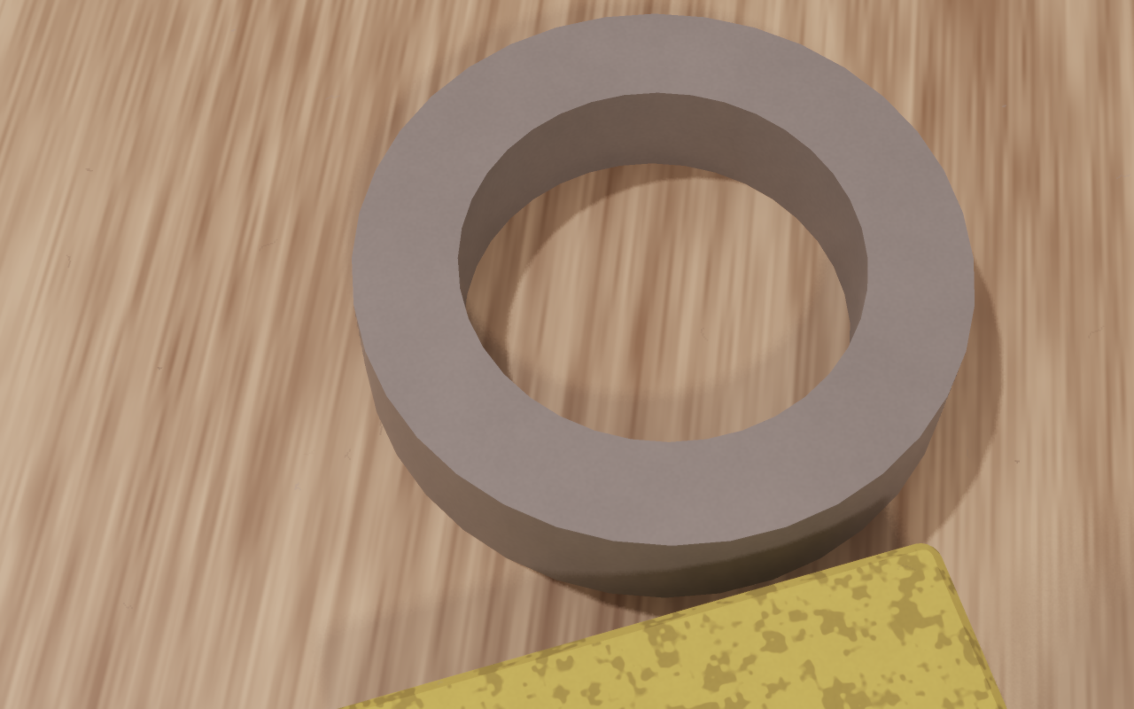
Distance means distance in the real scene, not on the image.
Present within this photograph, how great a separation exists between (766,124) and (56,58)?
0.15 metres

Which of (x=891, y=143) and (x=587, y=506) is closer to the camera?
(x=587, y=506)

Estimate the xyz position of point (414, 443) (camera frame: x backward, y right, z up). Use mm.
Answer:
(-330, -27, -16)

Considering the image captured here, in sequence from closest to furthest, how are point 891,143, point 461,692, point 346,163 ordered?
point 461,692
point 891,143
point 346,163

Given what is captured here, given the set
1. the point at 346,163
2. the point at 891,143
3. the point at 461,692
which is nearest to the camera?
the point at 461,692

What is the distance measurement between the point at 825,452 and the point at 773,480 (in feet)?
0.04

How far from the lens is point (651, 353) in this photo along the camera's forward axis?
361 millimetres

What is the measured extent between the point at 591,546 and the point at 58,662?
0.320ft

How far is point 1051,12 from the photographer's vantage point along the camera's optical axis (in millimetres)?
402

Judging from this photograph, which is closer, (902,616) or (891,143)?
(902,616)

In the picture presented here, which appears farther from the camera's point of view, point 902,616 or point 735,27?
point 735,27

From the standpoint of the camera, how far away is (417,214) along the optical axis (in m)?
0.35

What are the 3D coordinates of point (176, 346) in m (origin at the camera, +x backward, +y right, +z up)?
(-0.361, -0.076, 0.002)

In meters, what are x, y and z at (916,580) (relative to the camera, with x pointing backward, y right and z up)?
(-0.306, 0.058, -0.037)

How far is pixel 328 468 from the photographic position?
1.144 ft

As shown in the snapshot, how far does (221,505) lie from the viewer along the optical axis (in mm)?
345

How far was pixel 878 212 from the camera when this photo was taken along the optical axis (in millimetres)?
348

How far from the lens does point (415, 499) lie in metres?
0.35

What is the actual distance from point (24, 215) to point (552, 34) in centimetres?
11.3

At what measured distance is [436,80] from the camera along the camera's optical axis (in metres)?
0.39

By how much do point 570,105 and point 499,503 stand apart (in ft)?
0.28

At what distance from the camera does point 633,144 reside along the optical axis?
0.38 metres

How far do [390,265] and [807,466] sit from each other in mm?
85
